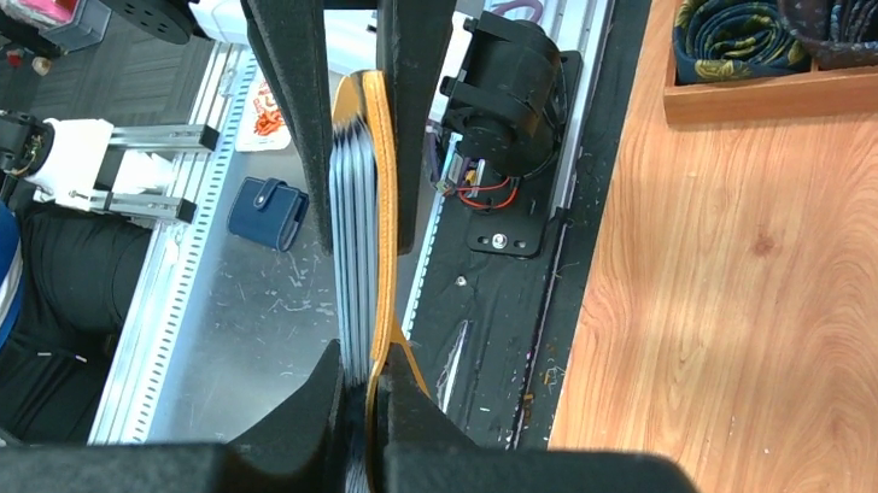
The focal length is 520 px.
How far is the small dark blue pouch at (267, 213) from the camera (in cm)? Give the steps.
Physical size ≈ 7.9 cm
Endpoints: (257, 242), (280, 180)
Apparent size = sqrt((280 - 257)^2 + (242 - 180)^2) = 66 px
Distance = focal length * physical size / apparent size = 520 * 7.9 / 66 = 62.2 cm
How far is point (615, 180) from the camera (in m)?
0.437
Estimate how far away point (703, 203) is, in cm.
39.8
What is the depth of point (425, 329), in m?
0.494
